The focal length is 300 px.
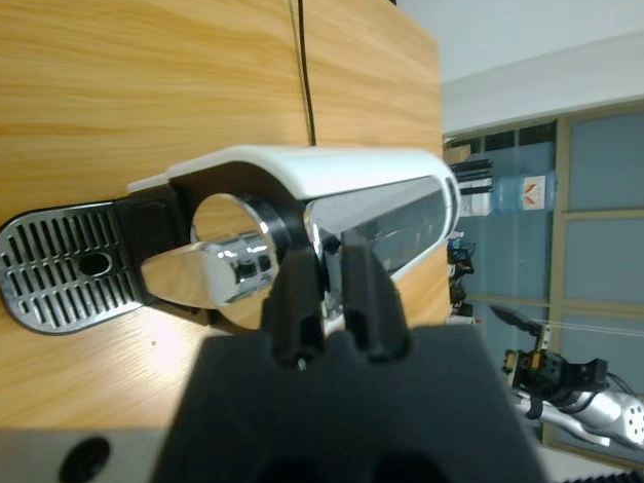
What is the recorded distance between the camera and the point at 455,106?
1.999 meters

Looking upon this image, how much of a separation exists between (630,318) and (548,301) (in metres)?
0.500

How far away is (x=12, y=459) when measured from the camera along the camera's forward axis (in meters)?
0.197

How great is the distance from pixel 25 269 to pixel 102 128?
123mm

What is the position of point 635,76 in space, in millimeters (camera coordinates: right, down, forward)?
(1611, -853, 1511)

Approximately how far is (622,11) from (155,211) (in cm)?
231.3

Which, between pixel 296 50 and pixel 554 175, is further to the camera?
pixel 554 175

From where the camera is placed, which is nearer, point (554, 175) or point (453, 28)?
point (453, 28)

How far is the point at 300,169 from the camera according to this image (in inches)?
5.24

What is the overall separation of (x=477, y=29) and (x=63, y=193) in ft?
7.256

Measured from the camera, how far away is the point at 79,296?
0.707 ft

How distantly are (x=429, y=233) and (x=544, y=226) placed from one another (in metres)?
2.510

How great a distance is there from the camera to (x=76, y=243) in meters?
0.215

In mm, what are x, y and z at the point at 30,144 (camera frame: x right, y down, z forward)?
(-202, -67, 215)

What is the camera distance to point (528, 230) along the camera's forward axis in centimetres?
224.6

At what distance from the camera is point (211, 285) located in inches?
4.99

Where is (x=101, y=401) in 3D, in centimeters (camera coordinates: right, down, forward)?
(-18.2, 13.1, 24.5)

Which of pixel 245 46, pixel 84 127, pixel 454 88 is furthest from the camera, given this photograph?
pixel 454 88

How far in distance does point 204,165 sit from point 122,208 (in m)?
0.099

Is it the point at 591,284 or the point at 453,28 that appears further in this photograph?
the point at 591,284

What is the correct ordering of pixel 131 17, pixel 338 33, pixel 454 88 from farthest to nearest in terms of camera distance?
1. pixel 454 88
2. pixel 338 33
3. pixel 131 17

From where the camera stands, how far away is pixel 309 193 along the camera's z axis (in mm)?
129

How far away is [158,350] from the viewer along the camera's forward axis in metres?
0.283
